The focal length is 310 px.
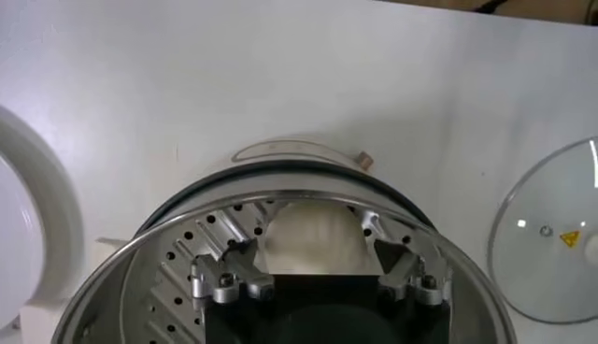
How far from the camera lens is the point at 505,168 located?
1.327ft

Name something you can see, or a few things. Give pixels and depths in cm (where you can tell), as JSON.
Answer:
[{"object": "steamed baozi", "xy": [312, 235]}, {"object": "perforated floor", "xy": [201, 245], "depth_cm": 24.0}]

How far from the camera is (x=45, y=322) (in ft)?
0.64

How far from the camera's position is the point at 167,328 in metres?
0.26

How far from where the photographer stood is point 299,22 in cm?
33.9

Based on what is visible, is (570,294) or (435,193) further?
(570,294)

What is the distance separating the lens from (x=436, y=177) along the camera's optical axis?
39.9 cm

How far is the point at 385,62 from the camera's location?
358 millimetres

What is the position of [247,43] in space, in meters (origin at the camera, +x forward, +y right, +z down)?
(0.339, -0.061, -0.144)

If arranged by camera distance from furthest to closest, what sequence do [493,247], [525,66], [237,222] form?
[493,247], [525,66], [237,222]

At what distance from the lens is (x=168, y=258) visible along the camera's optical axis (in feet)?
0.79

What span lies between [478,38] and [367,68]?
0.14 meters

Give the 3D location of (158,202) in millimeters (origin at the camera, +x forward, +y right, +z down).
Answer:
(376, -178, 36)

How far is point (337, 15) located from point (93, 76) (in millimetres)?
278

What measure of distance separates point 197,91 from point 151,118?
0.06m

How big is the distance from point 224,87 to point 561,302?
0.57 meters

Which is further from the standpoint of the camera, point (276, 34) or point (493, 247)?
point (493, 247)

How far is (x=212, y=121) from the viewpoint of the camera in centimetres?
35.7
